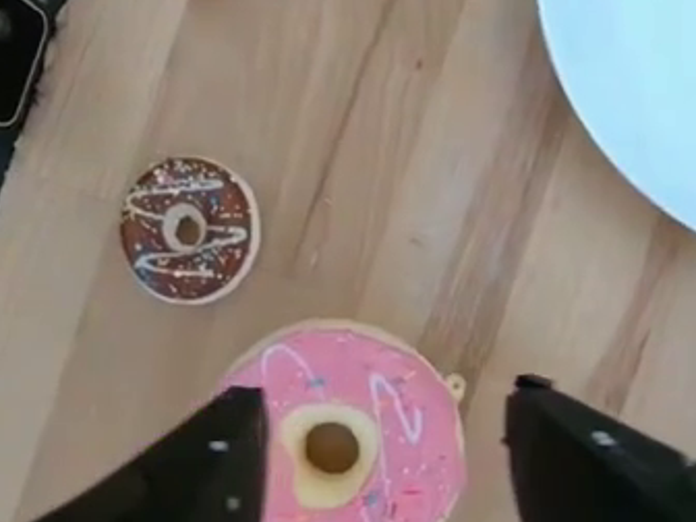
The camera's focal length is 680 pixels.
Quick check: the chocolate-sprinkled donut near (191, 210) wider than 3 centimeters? yes
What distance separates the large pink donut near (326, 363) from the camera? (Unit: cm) 20.2 centimeters
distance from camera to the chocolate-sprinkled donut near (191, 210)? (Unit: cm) 21.8 centimeters
